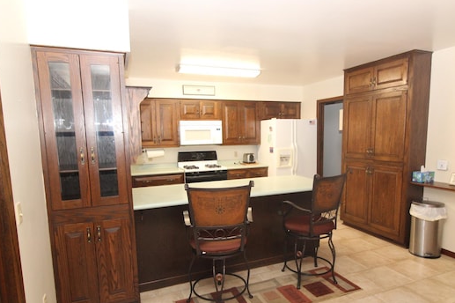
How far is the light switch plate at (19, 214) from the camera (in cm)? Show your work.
Edge pixels: (17, 201), (20, 225)
Physical span ≈ 12.7 cm
Apparent span = sqrt((20 - 17)^2 + (225 - 201)^2) = 24 px
Focal length ≈ 290 px
Distance from the camera = focal length * physical span / apparent span = 290 * 12.7 / 24 = 153.5 cm
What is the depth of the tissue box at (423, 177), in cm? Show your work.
Edge pixels: (411, 177), (434, 177)
Physical span ≈ 27.9 cm
Apparent span = 434 - 411 = 23 px
Distance from the camera = focal length * physical span / apparent span = 290 * 27.9 / 23 = 351.8 cm
